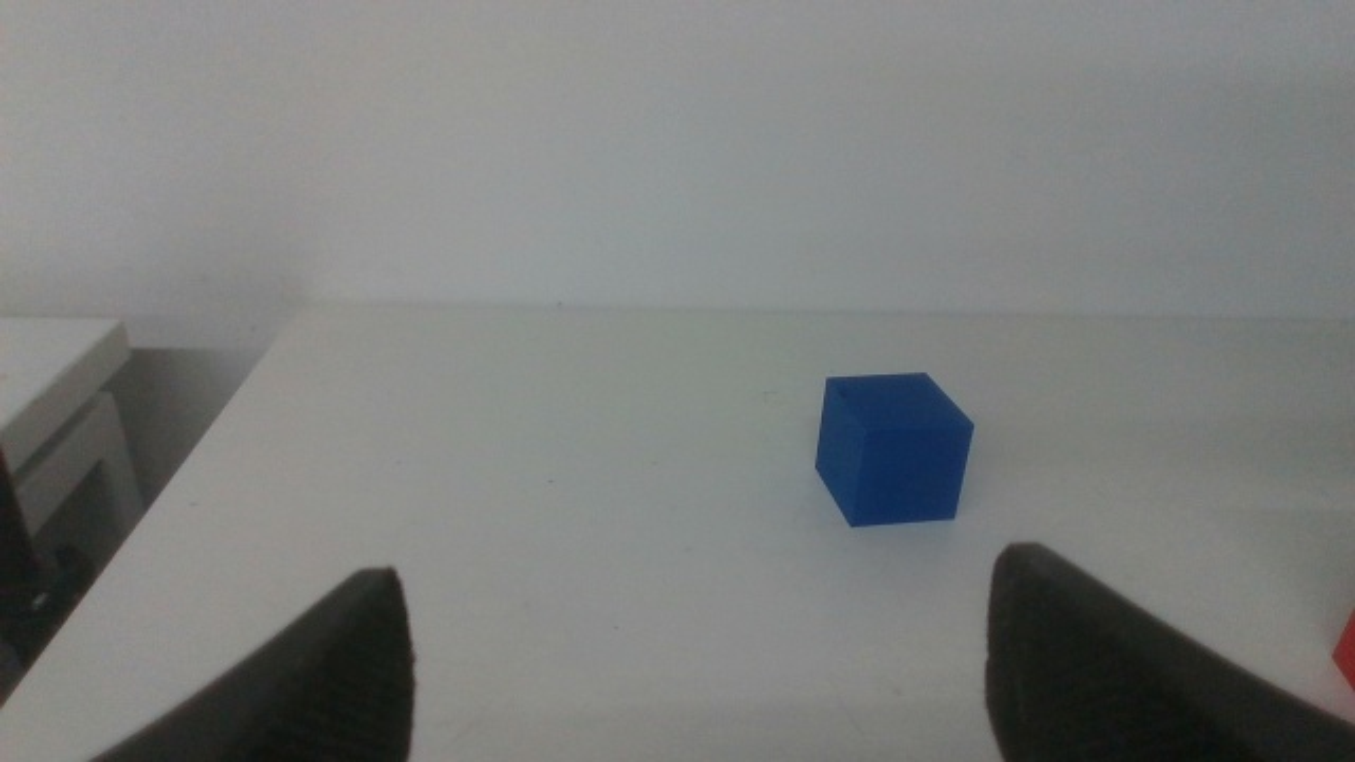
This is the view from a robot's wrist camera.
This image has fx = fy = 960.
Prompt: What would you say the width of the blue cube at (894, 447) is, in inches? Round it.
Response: 3 in.

